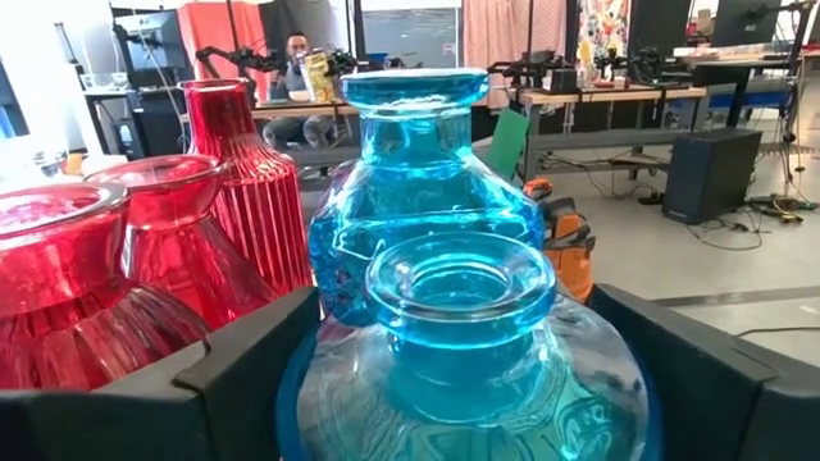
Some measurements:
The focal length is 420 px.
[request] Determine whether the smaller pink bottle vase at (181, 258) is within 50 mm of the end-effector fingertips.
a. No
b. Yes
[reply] a
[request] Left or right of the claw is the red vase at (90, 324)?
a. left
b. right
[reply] a
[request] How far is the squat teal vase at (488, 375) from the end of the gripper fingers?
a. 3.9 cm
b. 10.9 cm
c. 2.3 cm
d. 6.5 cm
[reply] a
